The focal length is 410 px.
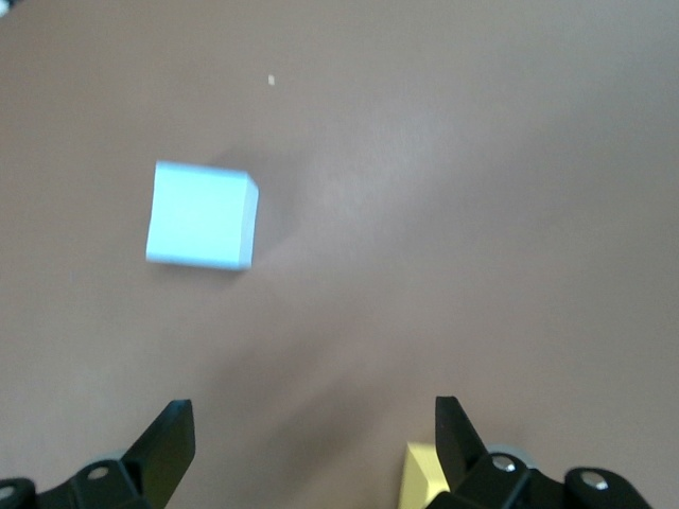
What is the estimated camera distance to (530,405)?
0.34m

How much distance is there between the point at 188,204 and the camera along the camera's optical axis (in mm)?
267

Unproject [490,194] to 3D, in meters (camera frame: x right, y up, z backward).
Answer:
(0.123, 0.051, -0.340)

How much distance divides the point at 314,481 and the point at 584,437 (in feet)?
0.75

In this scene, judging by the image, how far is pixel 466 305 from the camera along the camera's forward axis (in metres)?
0.34

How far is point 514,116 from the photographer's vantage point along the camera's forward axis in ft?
1.12

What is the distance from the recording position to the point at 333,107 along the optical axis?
332 millimetres

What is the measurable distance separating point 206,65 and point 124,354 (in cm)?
24.0

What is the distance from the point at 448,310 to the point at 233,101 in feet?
0.80

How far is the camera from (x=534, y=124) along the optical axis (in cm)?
34.2

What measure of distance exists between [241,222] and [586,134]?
11.58 inches

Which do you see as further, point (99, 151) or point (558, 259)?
point (558, 259)

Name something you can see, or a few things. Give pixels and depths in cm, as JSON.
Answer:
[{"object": "loose light blue cube", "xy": [201, 215], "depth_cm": 26.8}]

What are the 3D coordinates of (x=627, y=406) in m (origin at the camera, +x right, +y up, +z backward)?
(0.244, -0.129, -0.347)

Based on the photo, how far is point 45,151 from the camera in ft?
1.05

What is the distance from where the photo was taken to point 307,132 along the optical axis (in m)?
0.33

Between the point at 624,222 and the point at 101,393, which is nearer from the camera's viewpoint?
the point at 101,393
